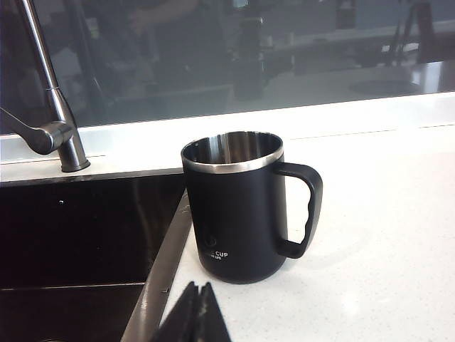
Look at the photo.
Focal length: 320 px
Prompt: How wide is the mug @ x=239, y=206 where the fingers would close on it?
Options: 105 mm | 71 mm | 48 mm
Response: 105 mm

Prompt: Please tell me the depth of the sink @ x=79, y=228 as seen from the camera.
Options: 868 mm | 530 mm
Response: 530 mm

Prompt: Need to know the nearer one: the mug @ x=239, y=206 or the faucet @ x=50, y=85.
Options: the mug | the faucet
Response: the mug

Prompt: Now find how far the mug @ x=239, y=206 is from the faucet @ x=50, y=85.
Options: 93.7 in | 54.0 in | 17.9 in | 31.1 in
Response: 17.9 in

